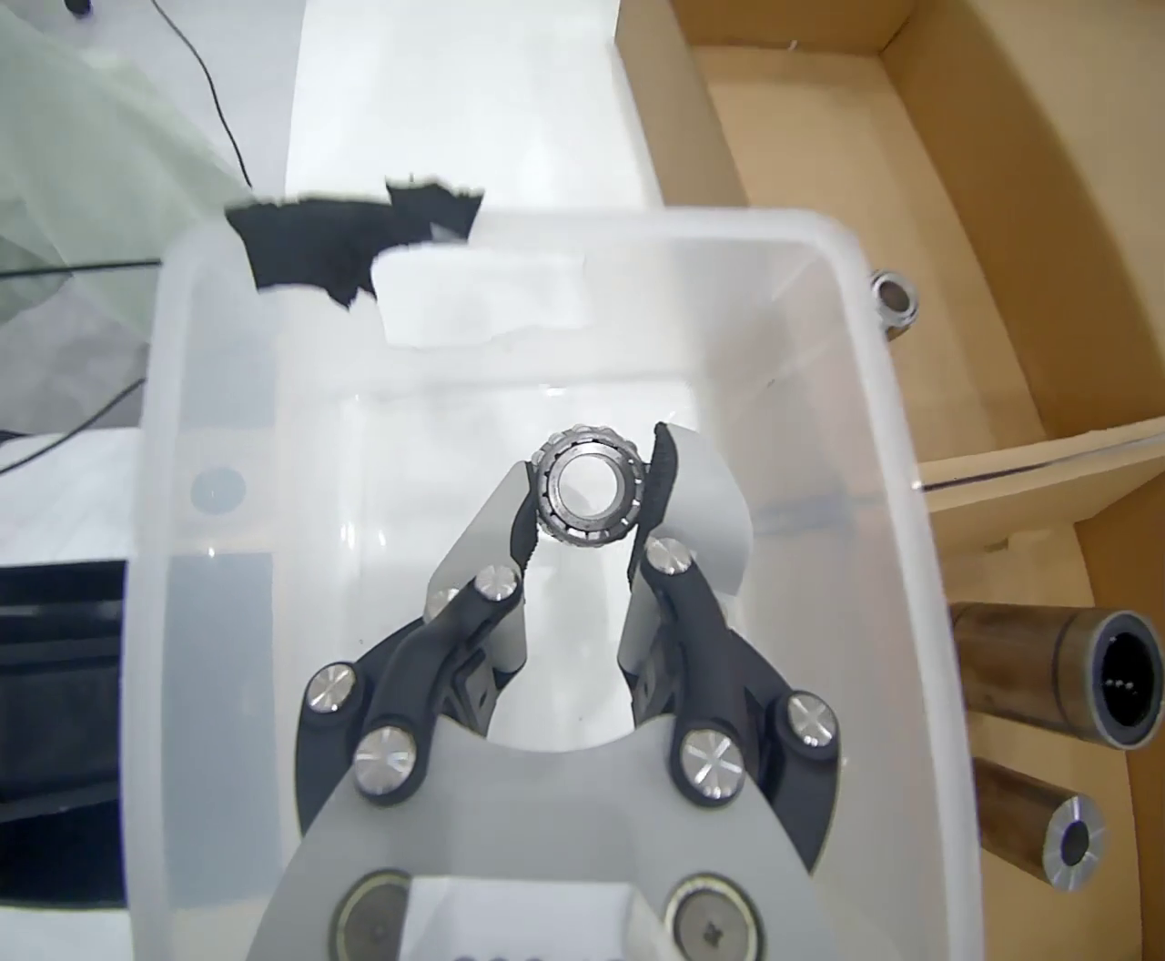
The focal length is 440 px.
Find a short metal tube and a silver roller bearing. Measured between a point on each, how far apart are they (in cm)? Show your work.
Short metal tube: at (1021, 649), depth ~ 15.7 cm
Silver roller bearing: at (608, 449), depth ~ 12.7 cm
Gap in the image plane ~ 18.6 cm
Depth gap = 15.7 - 12.7 = 3.0 cm
Total distance = sqrt(gap in the image plane**2 + depth gap**2) = sqrt(18.6**2 + 3.0**2) = 18.8 cm
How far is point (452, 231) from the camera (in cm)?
11.9
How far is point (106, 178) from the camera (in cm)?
32.3
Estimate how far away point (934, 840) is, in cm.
9.7
